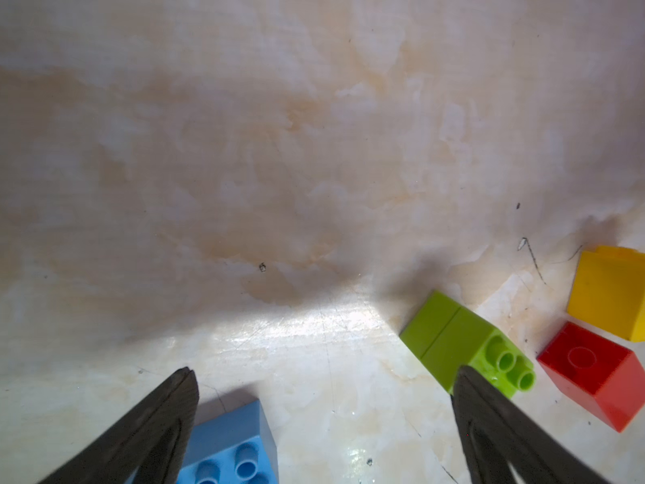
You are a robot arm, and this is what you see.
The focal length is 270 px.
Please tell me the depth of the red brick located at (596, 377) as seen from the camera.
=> roughly 0.153 metres
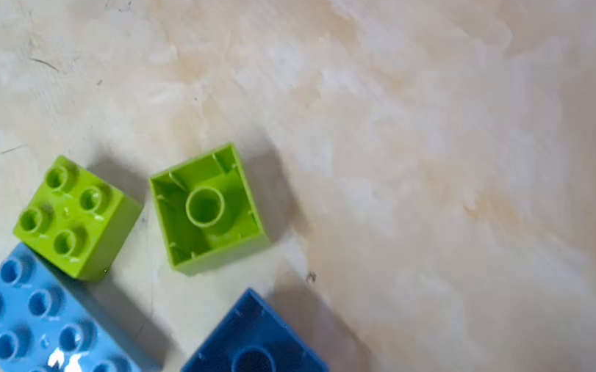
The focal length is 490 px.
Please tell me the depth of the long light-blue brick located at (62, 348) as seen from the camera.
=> roughly 0.152 metres
